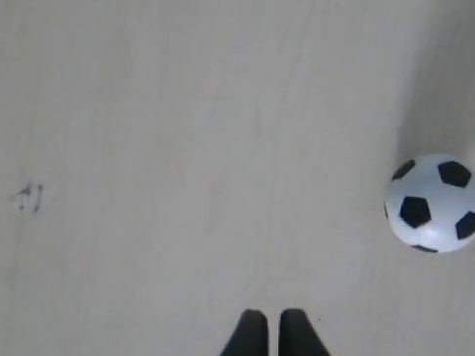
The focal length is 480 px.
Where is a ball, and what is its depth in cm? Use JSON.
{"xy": [437, 201], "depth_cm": 15.8}
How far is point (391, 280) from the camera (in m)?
0.196
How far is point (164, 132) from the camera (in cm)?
18.1
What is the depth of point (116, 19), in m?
0.175
